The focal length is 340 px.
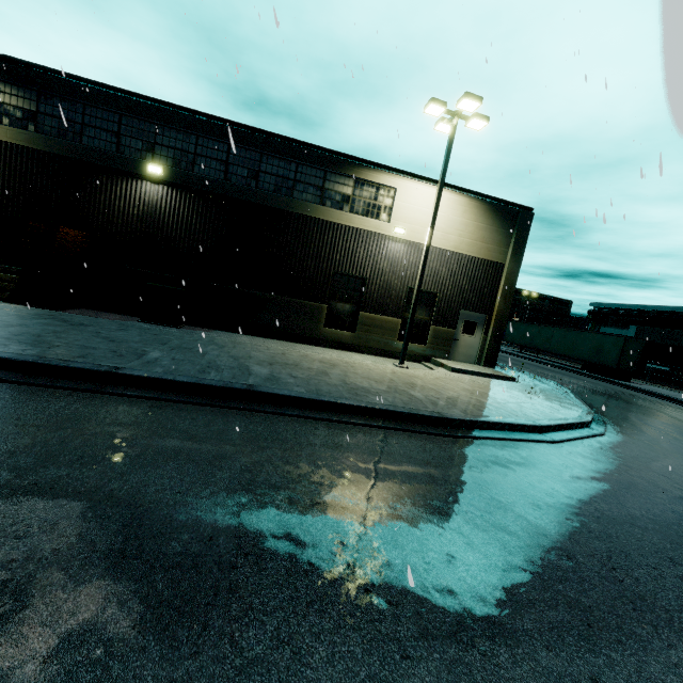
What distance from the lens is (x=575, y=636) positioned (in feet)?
9.09

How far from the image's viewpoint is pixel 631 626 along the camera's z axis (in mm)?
2992

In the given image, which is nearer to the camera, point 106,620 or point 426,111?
point 106,620

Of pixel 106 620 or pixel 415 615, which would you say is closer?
pixel 106 620

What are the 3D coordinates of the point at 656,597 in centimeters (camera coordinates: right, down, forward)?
(319, 258, 345)

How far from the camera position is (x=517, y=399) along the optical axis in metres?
11.2

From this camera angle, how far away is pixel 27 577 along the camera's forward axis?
2.33 m

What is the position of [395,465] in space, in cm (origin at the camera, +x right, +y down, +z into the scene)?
(81, 188, 516)

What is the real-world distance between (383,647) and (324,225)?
13979 mm

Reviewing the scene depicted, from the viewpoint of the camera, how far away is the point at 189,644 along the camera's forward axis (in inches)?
83.2

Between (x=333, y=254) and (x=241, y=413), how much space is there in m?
10.2

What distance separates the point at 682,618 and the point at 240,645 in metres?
4.06

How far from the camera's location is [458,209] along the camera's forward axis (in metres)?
15.4

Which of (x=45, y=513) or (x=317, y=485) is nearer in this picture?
(x=45, y=513)

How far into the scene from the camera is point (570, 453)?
7.65m

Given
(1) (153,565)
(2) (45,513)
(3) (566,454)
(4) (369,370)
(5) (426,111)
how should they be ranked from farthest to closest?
(5) (426,111) > (4) (369,370) > (3) (566,454) > (2) (45,513) > (1) (153,565)

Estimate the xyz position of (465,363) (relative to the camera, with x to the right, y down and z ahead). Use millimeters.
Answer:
(6047, 1064, 16609)

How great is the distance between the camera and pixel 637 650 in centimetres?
276

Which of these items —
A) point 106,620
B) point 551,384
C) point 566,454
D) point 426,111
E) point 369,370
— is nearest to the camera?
point 106,620

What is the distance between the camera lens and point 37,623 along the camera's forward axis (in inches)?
81.1

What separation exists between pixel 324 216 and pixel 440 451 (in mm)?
11261

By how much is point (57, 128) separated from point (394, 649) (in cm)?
1756

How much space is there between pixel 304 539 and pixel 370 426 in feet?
11.4
